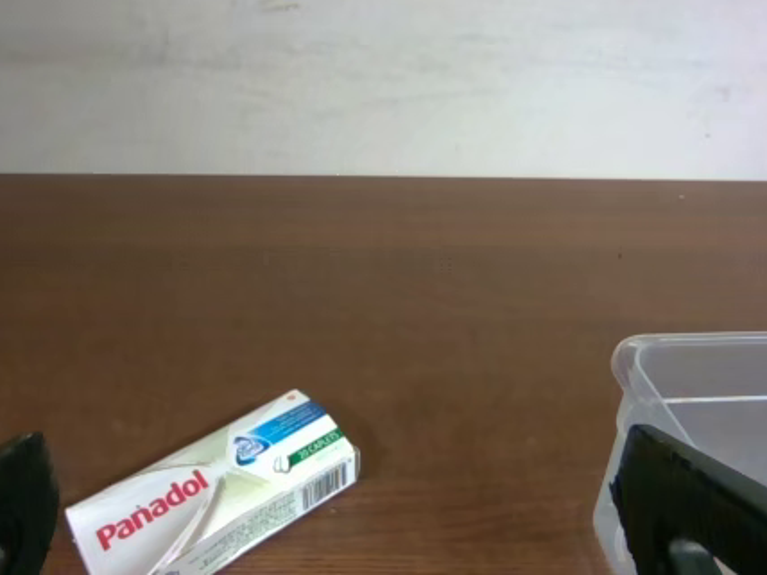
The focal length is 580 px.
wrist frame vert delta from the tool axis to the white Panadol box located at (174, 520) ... Down: 5.2 in.
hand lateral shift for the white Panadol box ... Left: 2.7 in.
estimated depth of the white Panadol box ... 9.4 in.
